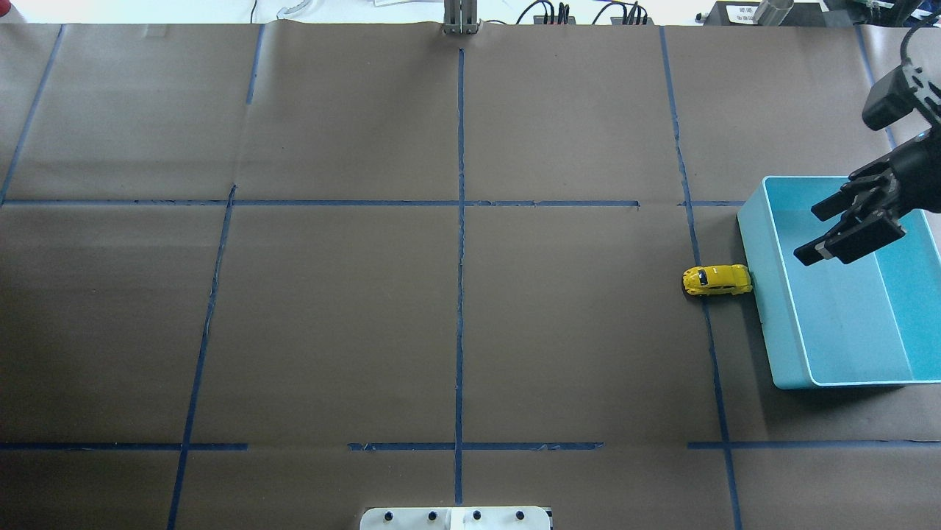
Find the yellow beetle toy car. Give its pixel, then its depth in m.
(706, 280), 0.811 m
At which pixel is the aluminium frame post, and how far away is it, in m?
(459, 16), 0.993 m
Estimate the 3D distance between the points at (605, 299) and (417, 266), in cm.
31.3
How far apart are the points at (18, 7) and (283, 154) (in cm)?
83.0
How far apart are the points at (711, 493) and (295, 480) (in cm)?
59.6
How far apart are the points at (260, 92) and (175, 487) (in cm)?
68.7
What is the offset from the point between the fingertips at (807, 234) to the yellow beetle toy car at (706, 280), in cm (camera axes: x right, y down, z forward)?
-1.8, 5.9, 21.8
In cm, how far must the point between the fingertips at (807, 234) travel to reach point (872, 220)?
11.0
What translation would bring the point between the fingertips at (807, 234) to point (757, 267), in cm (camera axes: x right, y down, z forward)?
6.7, 3.9, 22.6
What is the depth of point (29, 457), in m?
0.737
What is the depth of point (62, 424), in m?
0.759
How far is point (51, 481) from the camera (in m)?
0.734
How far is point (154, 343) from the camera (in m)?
0.804
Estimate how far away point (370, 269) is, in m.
0.855
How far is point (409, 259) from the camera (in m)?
0.860
